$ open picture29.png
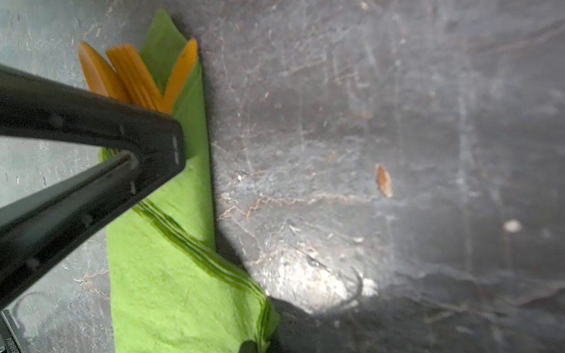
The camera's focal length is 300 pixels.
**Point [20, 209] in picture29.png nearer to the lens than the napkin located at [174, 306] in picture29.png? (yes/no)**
yes

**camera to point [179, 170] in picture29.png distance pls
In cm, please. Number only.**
9.1

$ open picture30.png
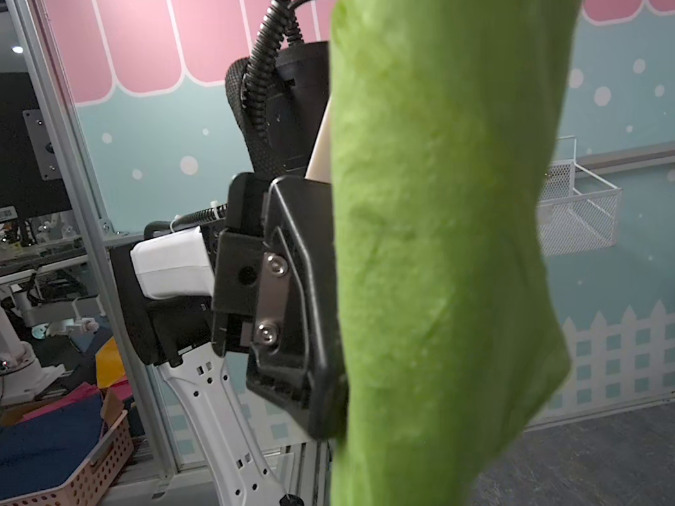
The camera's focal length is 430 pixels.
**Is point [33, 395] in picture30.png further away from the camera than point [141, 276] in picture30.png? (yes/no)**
yes

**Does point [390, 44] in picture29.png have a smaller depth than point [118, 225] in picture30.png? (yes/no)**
yes

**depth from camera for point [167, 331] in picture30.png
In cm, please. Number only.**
45.4

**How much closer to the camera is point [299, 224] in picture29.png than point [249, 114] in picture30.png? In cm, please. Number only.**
14.4

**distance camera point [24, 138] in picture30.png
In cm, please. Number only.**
81.2

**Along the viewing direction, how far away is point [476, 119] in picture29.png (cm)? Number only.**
6.1

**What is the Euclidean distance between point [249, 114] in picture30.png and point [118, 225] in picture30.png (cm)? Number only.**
60.9

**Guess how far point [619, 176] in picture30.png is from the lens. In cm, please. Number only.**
71.3

